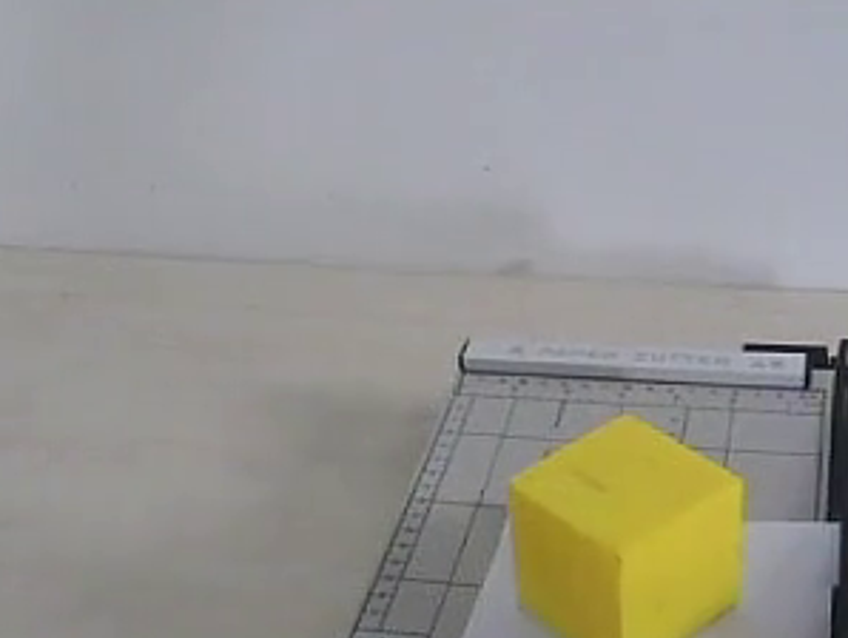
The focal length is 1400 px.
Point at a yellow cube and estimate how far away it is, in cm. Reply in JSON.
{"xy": [630, 522], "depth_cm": 48.3}
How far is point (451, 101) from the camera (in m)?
0.771
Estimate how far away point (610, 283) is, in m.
0.806
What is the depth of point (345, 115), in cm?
79.1
